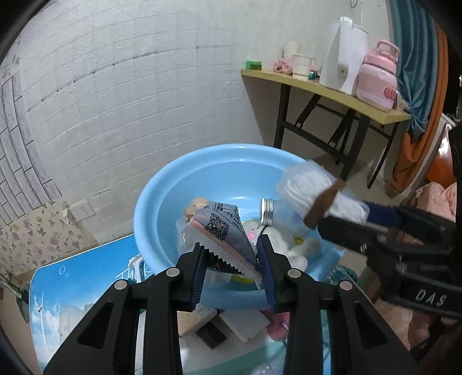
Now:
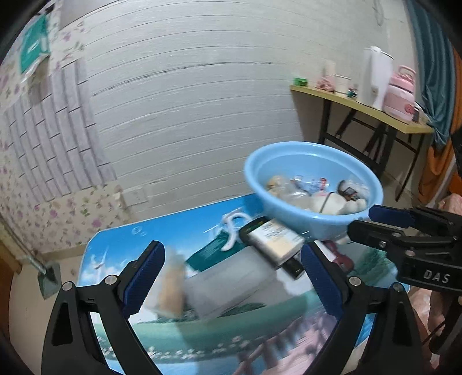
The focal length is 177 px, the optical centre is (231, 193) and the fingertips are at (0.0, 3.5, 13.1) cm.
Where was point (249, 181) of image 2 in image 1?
[135, 234]
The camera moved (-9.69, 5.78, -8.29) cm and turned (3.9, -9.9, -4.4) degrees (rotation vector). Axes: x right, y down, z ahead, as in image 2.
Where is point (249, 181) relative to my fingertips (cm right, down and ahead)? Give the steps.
Match in image 1: (135, 234)
Lens distortion: too large to triangulate
Depth by eye ≈ 25.7 cm
Right of the camera = (x − centre x) × depth ÷ focal length = (249 − 231) × 25.7 ÷ 177 = 2.6 cm
Down from the camera = (y − centre y) × depth ÷ focal length = (181 − 193) × 25.7 ÷ 177 = -1.7 cm
From the fingertips = (right, down, depth) − fingertips = (2.6, -1.7, 25.7) − (0.0, 3.5, 13.1) = (2.6, -5.2, 12.6) cm
Between the fingers? no
